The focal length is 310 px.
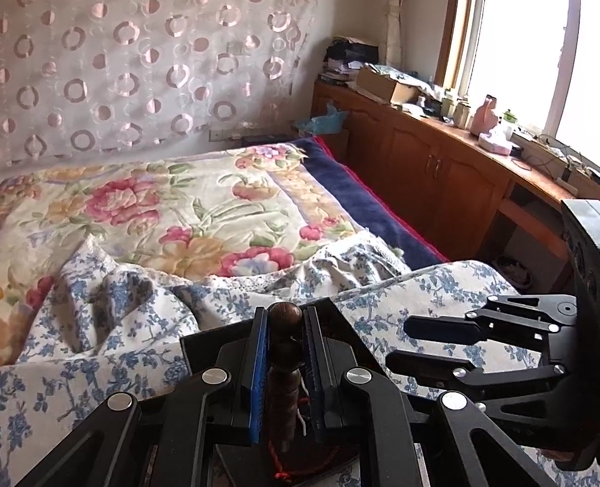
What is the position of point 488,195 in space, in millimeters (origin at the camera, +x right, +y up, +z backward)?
(821, 206, -1158)

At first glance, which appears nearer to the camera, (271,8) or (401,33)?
(271,8)

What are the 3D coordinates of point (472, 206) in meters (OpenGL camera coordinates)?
(0.784, 0.166, -1.247)

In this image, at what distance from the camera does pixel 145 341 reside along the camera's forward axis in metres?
0.446

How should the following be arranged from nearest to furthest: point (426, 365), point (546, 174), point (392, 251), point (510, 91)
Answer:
point (426, 365), point (392, 251), point (546, 174), point (510, 91)

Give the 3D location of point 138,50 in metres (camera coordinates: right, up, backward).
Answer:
(-0.913, 1.113, -1.346)

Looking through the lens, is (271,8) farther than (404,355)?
Yes

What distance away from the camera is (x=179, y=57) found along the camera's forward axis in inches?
58.98

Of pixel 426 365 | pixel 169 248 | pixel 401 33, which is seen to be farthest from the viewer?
pixel 401 33

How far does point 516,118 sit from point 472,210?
583 mm

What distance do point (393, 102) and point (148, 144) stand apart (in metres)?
1.502

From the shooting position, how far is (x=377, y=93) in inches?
63.25

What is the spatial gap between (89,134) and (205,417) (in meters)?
2.017

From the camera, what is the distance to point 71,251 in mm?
683

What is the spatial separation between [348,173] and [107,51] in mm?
1512

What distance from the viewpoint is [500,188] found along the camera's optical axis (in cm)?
110.0

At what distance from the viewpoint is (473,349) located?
296 millimetres

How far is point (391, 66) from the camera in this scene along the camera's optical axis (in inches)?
69.65

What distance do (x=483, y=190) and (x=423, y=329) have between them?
49.07 inches

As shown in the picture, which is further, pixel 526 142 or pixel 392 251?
pixel 526 142

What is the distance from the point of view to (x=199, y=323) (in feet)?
1.782

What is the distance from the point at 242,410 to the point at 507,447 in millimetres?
64

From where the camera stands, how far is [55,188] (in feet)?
2.887
